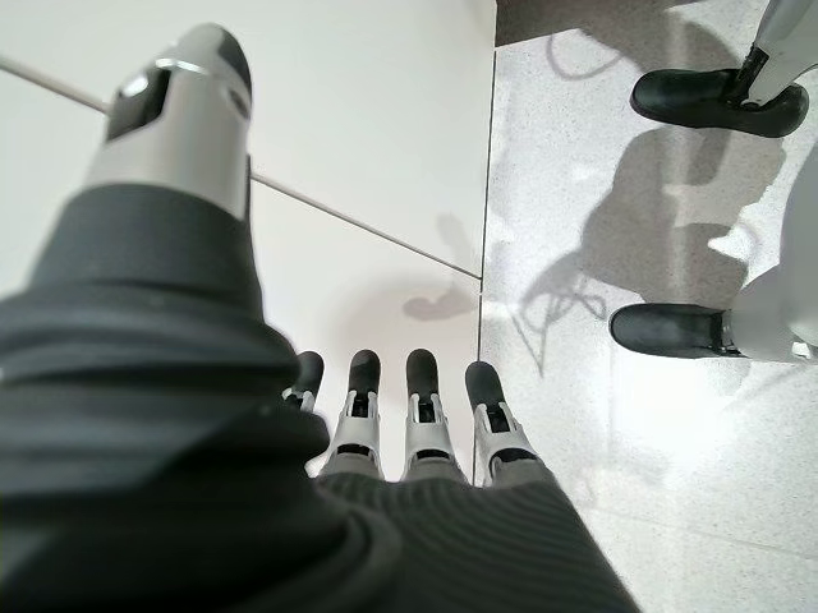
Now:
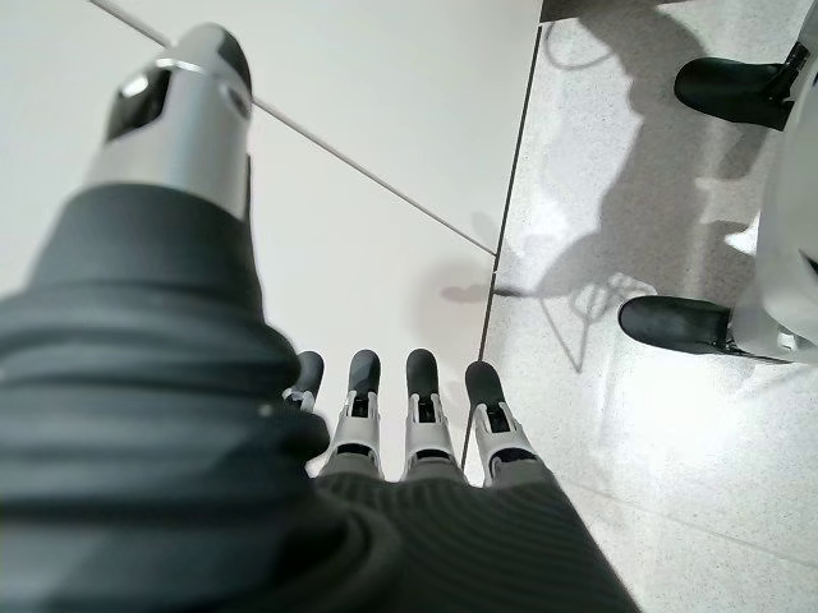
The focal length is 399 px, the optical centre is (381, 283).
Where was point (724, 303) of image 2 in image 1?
[712, 305]
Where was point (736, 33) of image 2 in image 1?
[684, 43]
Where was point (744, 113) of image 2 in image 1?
[704, 118]
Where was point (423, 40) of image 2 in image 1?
[390, 76]
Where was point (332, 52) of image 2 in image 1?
[300, 99]
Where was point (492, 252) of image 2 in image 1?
[476, 275]
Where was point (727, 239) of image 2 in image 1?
[710, 242]
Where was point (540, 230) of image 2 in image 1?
[519, 248]
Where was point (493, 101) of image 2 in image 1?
[462, 128]
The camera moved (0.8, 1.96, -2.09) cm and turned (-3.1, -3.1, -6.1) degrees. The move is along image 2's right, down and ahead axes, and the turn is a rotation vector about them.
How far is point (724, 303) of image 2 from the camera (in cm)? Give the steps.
Same point in image 1: (712, 305)
Lens distortion: too large to triangulate
Depth by eye ≈ 51.8 cm
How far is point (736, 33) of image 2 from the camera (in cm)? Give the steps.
Same point in image 1: (684, 43)
Lens distortion: too large to triangulate
Depth by eye ≈ 54.4 cm
